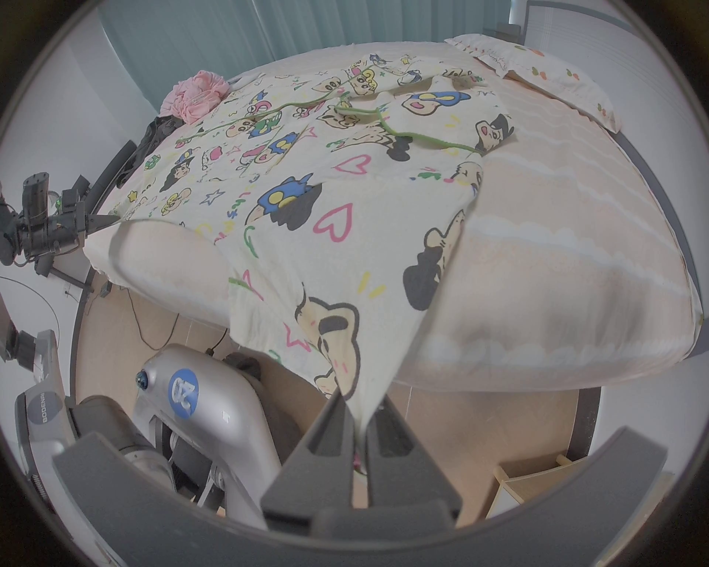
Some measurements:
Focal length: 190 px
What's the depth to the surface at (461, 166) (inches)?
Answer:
3.7 inches.
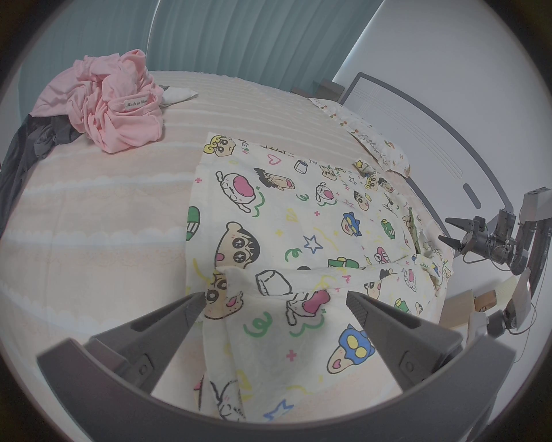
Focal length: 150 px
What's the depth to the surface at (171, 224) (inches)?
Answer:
4.8 inches.
